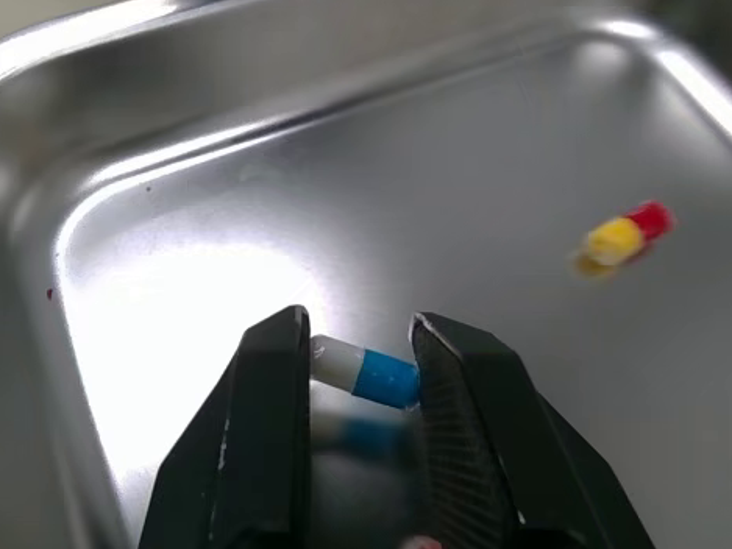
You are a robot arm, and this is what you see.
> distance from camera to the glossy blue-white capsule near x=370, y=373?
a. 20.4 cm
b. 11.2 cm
b. 11.2 cm
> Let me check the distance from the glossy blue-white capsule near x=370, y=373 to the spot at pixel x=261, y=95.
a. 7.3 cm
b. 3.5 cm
a. 7.3 cm
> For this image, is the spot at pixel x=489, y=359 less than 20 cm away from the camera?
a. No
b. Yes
b. Yes
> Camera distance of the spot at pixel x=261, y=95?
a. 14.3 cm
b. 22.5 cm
a. 14.3 cm
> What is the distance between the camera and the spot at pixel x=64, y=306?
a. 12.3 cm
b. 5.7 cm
a. 12.3 cm
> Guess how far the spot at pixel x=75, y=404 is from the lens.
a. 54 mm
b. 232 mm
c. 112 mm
c. 112 mm
